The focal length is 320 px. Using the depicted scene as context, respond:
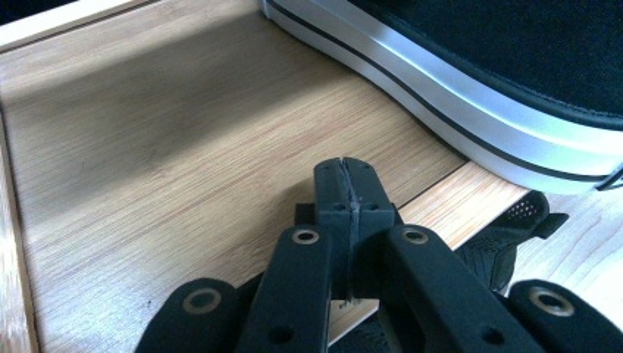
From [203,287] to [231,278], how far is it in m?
0.041

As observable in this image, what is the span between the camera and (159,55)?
0.531 ft

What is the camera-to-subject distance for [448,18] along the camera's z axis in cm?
12.1

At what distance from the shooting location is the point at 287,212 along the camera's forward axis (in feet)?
0.371

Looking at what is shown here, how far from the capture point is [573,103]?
0.101 m

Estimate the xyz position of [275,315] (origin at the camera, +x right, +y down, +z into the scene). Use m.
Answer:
(-0.006, 0.022, 0.051)

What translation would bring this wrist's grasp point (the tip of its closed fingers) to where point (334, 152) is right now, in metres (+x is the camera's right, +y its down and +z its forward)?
(-0.001, -0.017, 0.014)

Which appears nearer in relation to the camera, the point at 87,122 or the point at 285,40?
the point at 87,122

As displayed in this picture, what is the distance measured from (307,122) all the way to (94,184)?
0.086 metres

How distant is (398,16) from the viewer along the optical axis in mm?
124

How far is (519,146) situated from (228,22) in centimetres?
15.5

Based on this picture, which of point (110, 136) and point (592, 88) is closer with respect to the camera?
point (592, 88)

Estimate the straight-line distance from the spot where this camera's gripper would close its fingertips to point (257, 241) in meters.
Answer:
0.032

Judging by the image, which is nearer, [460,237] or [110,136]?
[460,237]

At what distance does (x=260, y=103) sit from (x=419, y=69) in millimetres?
68

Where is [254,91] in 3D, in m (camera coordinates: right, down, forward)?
(-0.026, -0.039, 0.146)

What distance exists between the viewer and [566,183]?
0.113 meters

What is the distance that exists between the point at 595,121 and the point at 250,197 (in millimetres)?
114

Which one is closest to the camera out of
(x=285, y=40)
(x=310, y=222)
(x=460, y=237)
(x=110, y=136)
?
(x=310, y=222)

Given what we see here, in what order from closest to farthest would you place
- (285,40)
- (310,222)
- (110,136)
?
(310,222) → (110,136) → (285,40)

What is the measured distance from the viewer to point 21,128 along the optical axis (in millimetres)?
137

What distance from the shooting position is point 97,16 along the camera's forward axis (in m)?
0.179

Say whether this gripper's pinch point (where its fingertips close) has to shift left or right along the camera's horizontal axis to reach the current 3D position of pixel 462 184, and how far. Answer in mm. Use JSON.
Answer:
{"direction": "right", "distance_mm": 45}

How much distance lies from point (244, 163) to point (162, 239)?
40 millimetres

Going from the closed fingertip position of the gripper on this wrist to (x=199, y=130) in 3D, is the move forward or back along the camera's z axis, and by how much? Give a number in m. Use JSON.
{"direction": "forward", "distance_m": 0.021}

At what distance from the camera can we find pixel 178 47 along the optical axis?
0.165 metres

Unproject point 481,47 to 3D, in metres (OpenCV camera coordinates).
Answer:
(0.061, -0.046, 0.114)
